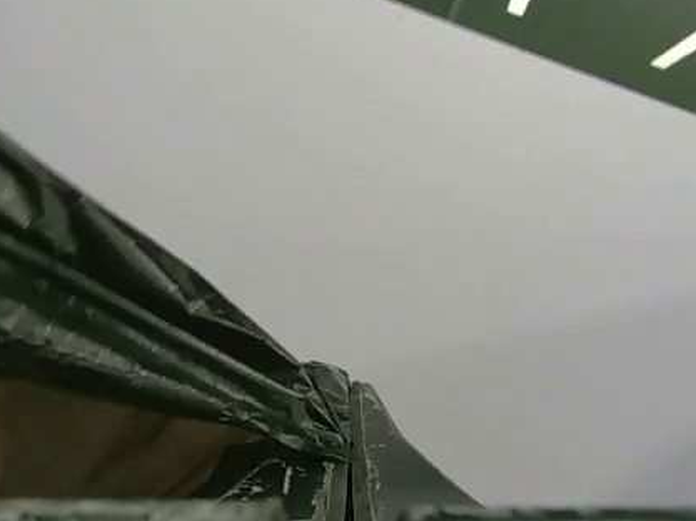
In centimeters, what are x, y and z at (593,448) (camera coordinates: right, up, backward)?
(22.1, -16.9, -57.1)

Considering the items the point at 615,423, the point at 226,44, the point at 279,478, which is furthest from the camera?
the point at 226,44

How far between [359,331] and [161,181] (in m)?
0.231

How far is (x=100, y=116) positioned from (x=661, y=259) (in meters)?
0.525

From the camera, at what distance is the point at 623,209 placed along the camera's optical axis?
57.0 centimetres

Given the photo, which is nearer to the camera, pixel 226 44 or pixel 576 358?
pixel 576 358

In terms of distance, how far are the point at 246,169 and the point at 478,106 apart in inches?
8.48

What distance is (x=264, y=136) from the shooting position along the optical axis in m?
0.607

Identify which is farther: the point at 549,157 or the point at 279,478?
the point at 549,157

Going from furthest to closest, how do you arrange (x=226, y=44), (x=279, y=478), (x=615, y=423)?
(x=226, y=44), (x=615, y=423), (x=279, y=478)

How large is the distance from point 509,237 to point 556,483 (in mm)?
226

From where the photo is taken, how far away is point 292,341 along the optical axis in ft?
1.972

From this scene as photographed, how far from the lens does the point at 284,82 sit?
60.5cm

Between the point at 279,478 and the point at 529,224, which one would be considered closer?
the point at 279,478

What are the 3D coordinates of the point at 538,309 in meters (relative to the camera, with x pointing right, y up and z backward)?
(0.169, -0.044, -0.576)

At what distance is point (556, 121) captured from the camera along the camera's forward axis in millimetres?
578

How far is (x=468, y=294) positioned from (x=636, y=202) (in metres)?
0.166

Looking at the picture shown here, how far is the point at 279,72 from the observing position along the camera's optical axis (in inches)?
23.86

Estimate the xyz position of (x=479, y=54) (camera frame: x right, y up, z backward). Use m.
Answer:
(0.116, 0.180, -0.587)

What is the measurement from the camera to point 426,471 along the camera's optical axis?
3.57 inches

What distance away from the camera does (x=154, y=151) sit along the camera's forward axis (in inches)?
24.38

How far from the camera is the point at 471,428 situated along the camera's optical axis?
1.916ft

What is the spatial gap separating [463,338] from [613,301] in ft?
0.442
